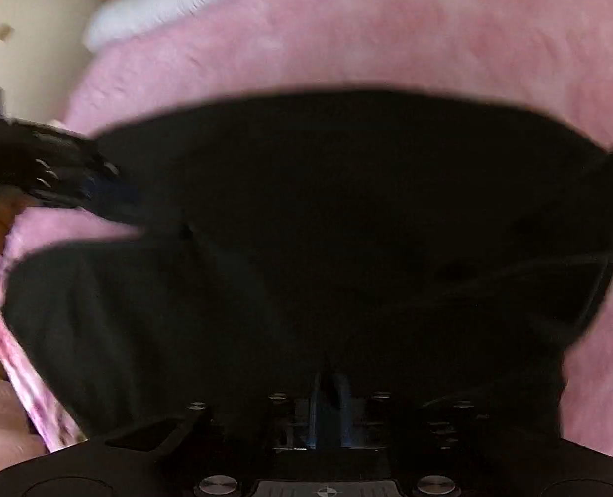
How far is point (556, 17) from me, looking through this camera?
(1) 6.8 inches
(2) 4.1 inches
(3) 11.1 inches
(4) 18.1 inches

3

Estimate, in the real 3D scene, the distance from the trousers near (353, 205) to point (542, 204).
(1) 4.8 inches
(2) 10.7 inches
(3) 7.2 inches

1

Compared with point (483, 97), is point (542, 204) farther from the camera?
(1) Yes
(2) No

2

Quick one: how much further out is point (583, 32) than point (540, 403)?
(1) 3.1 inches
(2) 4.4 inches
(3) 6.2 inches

2

